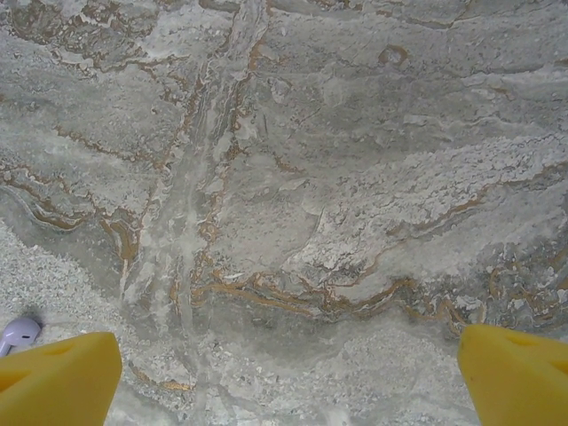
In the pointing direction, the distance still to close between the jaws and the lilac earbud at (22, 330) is 3 in.
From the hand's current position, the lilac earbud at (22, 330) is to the left.
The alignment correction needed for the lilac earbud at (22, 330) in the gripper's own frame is 6 in to the left and 3 in down.
